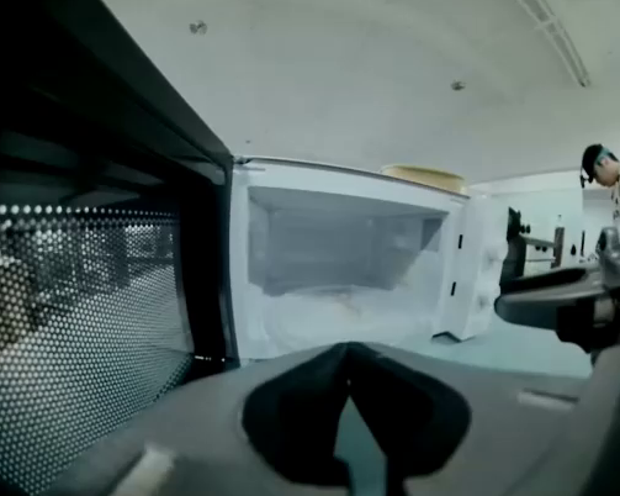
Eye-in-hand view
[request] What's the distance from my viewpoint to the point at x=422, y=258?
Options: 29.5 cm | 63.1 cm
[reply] 29.5 cm
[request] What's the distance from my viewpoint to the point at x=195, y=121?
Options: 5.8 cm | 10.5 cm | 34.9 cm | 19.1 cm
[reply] 10.5 cm
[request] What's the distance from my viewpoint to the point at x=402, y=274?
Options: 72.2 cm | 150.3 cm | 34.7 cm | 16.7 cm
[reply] 34.7 cm
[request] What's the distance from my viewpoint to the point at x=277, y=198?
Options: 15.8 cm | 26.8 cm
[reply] 26.8 cm
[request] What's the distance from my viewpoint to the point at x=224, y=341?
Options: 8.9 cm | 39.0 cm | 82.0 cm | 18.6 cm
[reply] 18.6 cm
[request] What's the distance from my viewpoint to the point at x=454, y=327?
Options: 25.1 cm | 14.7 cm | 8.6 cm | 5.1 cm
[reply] 25.1 cm
